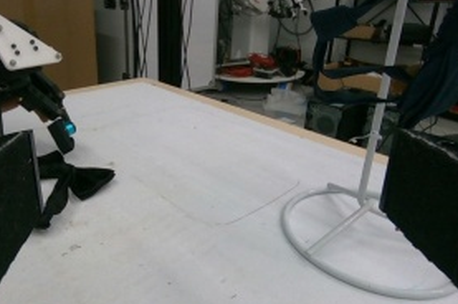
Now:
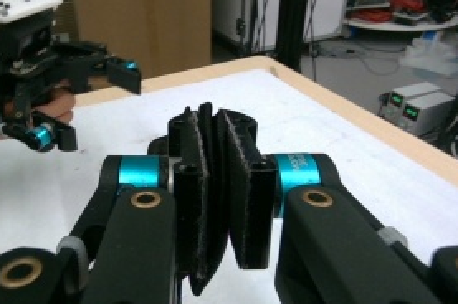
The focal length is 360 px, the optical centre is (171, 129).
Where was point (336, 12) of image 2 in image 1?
[208, 68]
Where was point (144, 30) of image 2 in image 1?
hidden
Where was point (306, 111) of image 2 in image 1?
[181, 103]
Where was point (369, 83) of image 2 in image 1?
hidden
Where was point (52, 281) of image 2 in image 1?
on the gripper
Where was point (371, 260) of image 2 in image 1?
on the gripper
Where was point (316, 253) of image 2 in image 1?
on the gripper
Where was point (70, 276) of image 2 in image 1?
on the gripper
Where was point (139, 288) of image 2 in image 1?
on the gripper
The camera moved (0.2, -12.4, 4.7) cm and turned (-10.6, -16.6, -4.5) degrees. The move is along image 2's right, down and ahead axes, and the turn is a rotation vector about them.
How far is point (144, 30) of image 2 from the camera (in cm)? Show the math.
In image 1: hidden, so can't triangulate
Depth by eye: about 201.3 cm
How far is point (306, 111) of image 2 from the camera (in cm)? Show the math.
In image 1: (181, 103)
Lens distortion: small
Without the rotation = (181, 103) rotated by (10.6, 16.6, 4.5) degrees = (297, 36)
Shift in y = 36 - 111 = -75 px
Pixels from centre = 36 - 129 = -93 px
Depth = (focal length * move down - pixels from centre * move ahead) / shift = (360 * (-12.4) - (-93) * 4.7) / (-75) = (-4464 - (-437.1)) / (-75) = -4026.9 / (-75) = 53.7 cm
